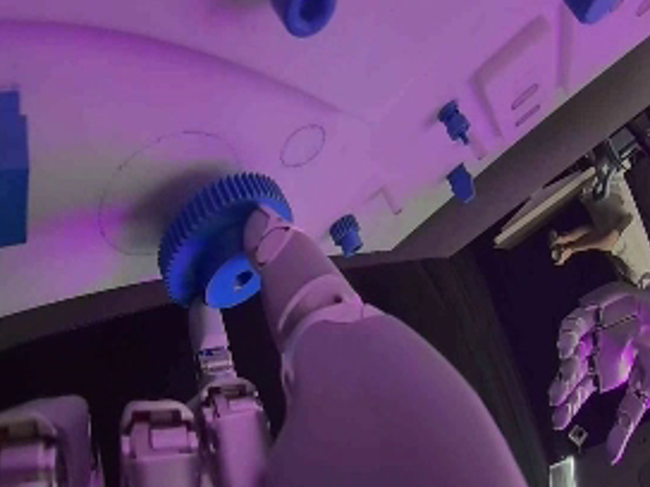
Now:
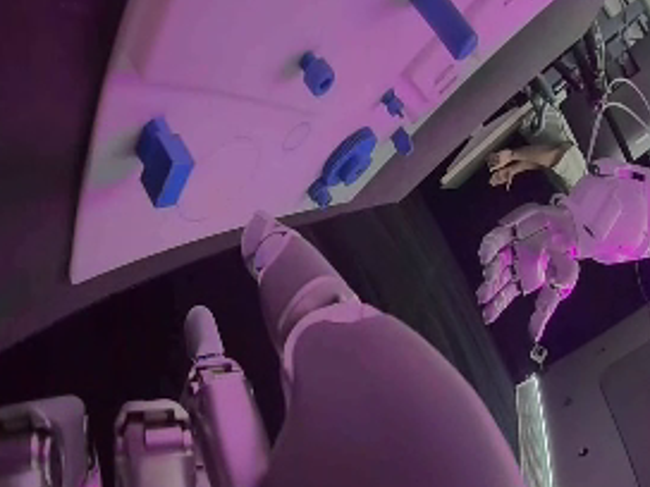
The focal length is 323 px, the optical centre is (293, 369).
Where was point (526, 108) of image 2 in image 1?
[589, 174]
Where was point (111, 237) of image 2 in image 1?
[3, 272]
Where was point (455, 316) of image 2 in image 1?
[494, 383]
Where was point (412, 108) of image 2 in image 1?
[479, 137]
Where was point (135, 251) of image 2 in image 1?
[54, 291]
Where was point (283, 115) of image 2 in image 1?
[271, 100]
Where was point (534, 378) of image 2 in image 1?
[570, 460]
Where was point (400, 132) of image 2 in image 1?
[460, 170]
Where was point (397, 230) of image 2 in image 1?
[444, 287]
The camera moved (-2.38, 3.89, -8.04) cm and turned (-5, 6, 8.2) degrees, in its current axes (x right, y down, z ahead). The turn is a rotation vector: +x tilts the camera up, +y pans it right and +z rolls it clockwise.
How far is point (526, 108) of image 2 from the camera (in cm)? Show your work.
Match in image 1: (589, 174)
Lens distortion: too large to triangulate
Estimated depth ≈ 109.0 cm
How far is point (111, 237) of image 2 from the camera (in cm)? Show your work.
Match in image 1: (3, 272)
Lens distortion: too large to triangulate
Estimated depth ≈ 16.0 cm
